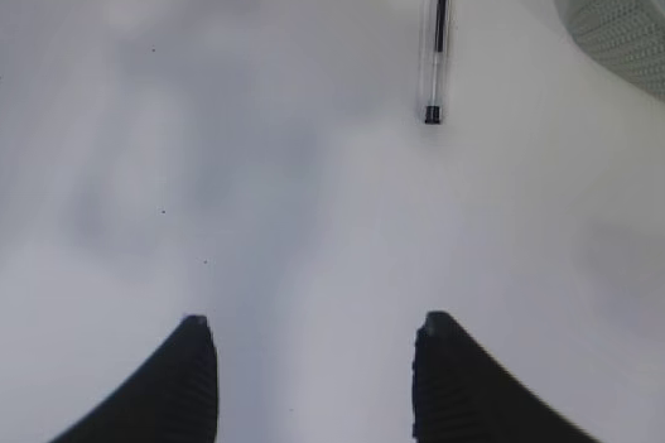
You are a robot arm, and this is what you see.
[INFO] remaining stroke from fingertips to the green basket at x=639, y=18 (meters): 0.153
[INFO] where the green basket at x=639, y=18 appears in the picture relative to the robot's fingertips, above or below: above
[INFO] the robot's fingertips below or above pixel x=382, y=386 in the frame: above
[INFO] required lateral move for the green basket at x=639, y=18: right
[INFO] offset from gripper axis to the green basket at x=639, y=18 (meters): right by 0.133 / up by 0.037
